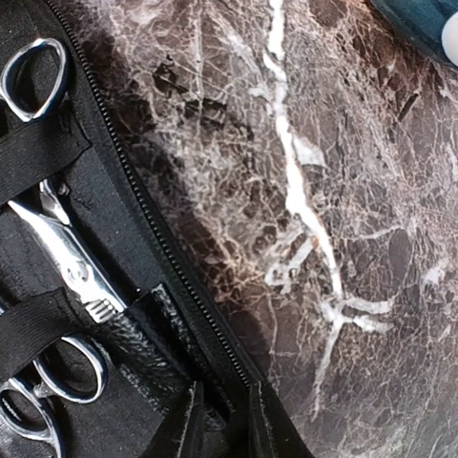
the on-screen vertical direction for getting the scissors located at column 51, row 228 to the black elastic strap located at column 30, row 326 is down
Best lateral move for the gripper to line up with the black elastic strap located at column 30, row 326: left.
Horizontal direction the scissors located at column 51, row 228 must be moved in the image to align with the gripper: right.
